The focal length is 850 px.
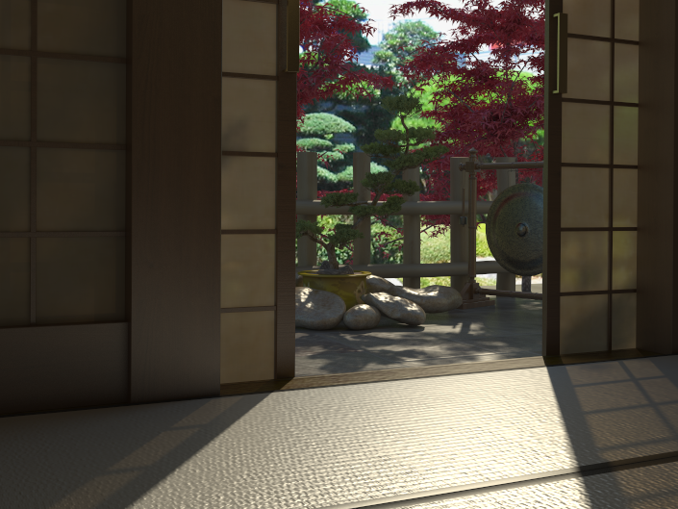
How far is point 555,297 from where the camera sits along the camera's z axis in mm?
3269

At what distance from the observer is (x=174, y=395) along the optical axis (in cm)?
248

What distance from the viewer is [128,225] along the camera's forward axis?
8.00ft

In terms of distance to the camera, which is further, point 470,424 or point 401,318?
point 401,318

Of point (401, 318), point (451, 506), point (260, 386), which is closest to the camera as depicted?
point (451, 506)

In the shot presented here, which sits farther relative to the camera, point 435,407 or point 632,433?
point 435,407

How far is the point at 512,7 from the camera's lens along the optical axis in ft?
22.4

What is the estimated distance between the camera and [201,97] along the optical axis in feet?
8.06

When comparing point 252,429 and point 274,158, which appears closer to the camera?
point 252,429

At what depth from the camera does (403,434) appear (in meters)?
2.10

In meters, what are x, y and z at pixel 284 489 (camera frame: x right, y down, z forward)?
(-0.11, 0.46, 1.70)

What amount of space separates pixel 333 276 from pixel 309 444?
2.87 m

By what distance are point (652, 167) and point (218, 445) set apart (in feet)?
7.10

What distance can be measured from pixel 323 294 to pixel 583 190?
1.82m

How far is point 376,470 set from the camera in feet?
5.98

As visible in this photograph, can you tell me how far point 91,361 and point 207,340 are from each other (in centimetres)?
33

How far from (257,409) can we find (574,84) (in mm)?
1821

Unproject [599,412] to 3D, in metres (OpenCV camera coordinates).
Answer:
(0.71, 0.43, 2.33)

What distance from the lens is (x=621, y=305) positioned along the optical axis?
3.43 m

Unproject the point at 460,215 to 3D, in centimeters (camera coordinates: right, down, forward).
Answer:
(87, -28, 613)

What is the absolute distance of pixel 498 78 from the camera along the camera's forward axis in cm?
722

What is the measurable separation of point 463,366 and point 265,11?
4.59 ft

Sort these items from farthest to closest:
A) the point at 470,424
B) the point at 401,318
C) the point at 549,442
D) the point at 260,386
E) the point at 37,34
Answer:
the point at 401,318 → the point at 260,386 → the point at 37,34 → the point at 470,424 → the point at 549,442
